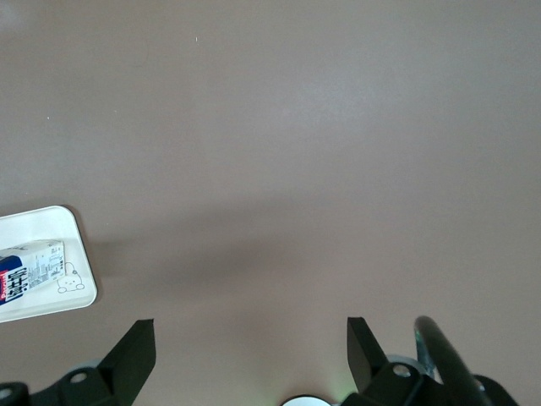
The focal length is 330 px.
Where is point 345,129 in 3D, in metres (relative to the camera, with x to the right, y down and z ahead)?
(0.135, -0.138, 0.605)

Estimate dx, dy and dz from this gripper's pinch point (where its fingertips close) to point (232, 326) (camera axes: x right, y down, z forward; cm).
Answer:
(-7.4, 19.5, 51.8)

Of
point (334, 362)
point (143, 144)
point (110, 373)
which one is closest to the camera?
point (110, 373)

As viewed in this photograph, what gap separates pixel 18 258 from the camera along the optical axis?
1.807ft

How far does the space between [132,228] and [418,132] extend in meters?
0.58

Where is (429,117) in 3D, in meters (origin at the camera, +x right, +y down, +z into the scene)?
(0.287, -0.158, 0.594)

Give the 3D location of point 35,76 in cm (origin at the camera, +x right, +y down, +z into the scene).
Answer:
(-44.9, -24.2, 61.4)

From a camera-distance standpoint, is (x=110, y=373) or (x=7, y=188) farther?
(x=7, y=188)

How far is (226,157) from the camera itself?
62.3 centimetres

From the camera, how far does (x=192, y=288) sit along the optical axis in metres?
0.67

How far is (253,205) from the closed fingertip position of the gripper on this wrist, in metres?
0.48

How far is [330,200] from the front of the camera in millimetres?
628

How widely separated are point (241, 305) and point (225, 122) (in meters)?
0.37

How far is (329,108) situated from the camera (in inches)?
23.62

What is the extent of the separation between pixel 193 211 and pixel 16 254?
0.31 metres

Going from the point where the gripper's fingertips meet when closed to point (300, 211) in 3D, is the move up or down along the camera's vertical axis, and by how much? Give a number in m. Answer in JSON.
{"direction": "up", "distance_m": 0.047}

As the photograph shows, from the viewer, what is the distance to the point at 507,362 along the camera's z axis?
0.67 m

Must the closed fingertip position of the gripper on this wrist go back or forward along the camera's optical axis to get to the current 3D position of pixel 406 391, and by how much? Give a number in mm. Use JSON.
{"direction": "back", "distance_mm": 66}

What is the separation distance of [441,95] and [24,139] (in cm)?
79.7

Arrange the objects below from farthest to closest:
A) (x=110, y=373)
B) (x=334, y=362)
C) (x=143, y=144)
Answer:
1. (x=334, y=362)
2. (x=143, y=144)
3. (x=110, y=373)

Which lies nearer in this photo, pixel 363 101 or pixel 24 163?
pixel 363 101

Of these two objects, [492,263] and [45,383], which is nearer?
[492,263]

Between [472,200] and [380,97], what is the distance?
26.2 cm

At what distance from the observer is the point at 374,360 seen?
0.376 feet

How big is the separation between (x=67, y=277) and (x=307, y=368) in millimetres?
538

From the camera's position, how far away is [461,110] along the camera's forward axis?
1.934 ft

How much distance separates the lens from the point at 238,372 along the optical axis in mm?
700
